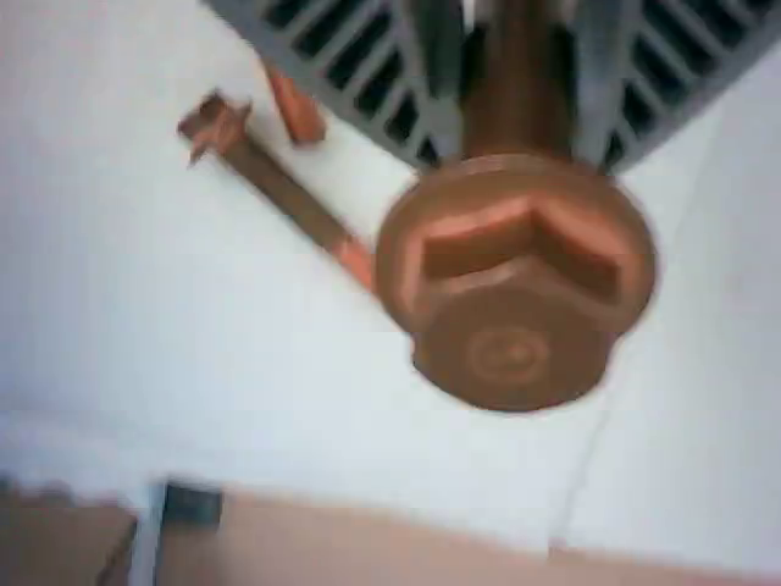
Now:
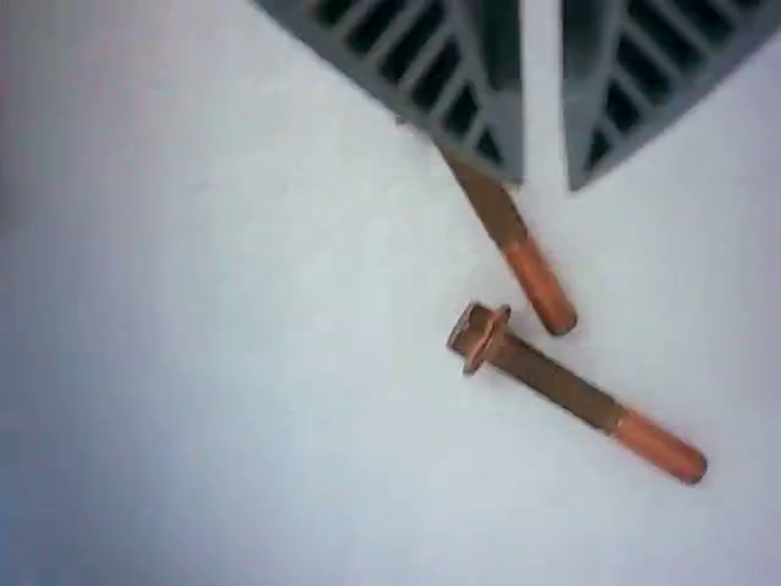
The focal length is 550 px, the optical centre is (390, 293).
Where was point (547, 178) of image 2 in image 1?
[703, 293]
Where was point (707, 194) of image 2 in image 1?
out of view
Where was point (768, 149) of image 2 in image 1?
out of view
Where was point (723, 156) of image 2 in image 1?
out of view
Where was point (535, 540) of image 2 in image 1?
out of view
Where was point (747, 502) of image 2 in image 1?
out of view
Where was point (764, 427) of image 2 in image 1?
out of view
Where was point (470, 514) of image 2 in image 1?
out of view
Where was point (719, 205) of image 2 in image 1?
out of view
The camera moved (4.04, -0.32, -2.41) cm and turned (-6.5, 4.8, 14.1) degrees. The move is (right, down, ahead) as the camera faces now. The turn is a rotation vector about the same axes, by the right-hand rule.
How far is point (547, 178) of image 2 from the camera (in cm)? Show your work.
Match in image 1: (703, 293)
Lens distortion: small
With the camera's turn undone = (703, 293) rotated by (6.5, -4.8, -14.1) degrees = (632, 163)
Shift in x = 632 - 547 = 85 px
Pixels from centre = 632 - 390 = 242 px
Depth = (focal length * move right - pixels from centre * move ahead) / shift = (550 * 4.04 - 242 * (-2.41)) / 85 = (2222 - (-583.22)) / 85 = 2805.22 / 85 = 33.0 cm
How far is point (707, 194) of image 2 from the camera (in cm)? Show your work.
Match in image 1: out of view, so can't triangulate
Estimated depth ≈ 32.6 cm
